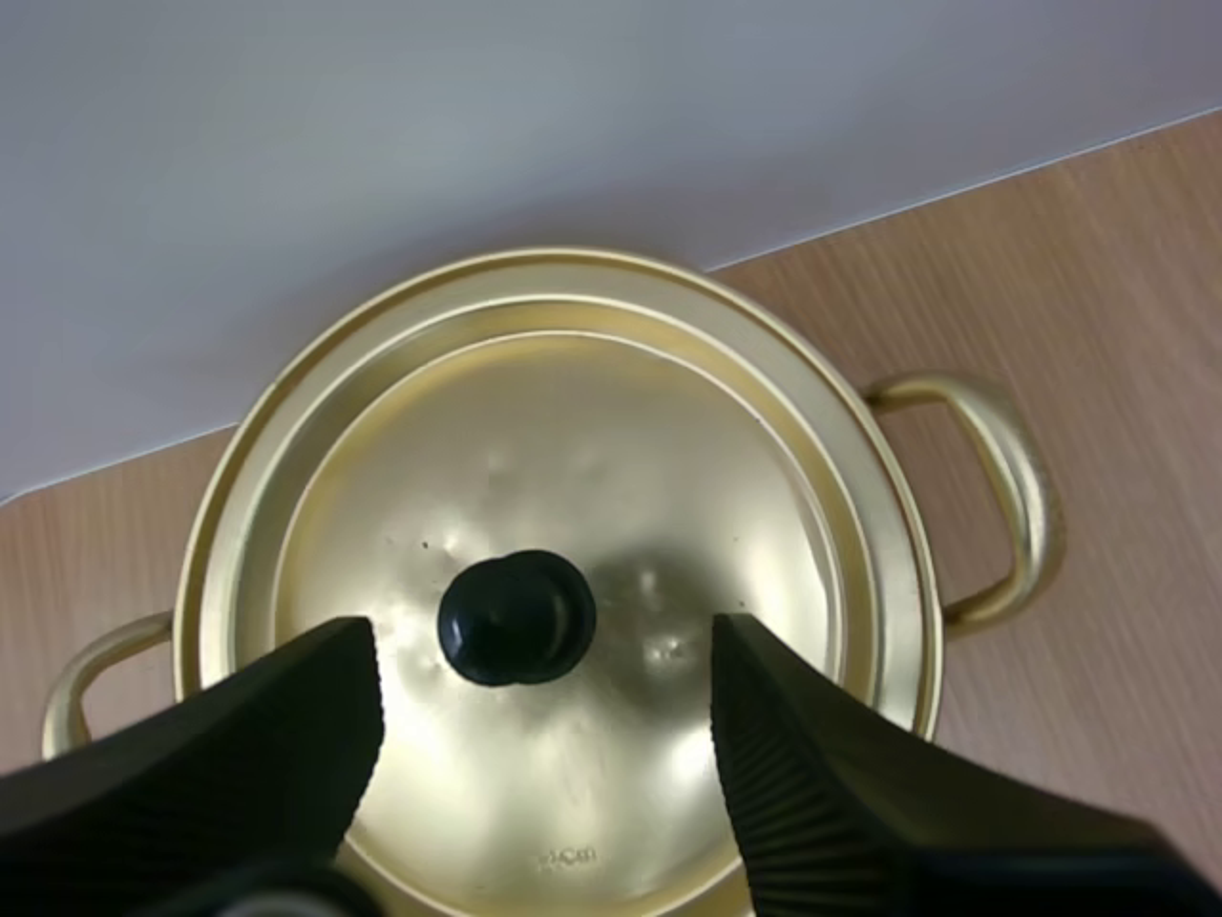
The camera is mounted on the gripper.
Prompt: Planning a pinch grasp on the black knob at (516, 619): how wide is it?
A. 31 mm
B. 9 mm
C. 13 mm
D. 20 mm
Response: A

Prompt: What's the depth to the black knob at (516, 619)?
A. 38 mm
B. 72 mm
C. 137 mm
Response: C

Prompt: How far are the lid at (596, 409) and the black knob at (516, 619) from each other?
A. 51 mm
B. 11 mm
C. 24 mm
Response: A

